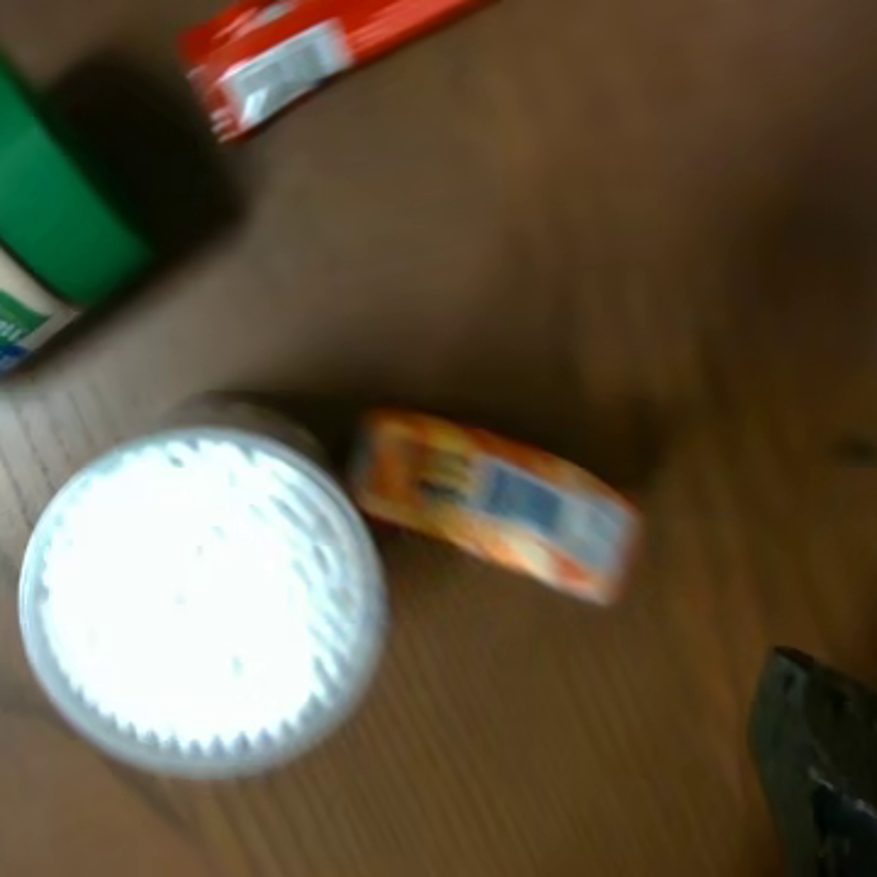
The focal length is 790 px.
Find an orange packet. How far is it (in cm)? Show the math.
Position in the image: (451, 483)
Opposite edges: (358, 445), (632, 552)
Size in the image = √((632 − 358)² + (552 − 445)²) = 294 px
Physical size ≈ 7.9 cm
Depth = focal length × physical size ÷ size in the image = 790 × 7.9 ÷ 294 = 21.2 cm
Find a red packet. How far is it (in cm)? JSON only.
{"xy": [274, 47], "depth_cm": 22.0}
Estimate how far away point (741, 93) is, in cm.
24.3
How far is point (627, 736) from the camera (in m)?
0.280
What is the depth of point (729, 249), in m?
0.252
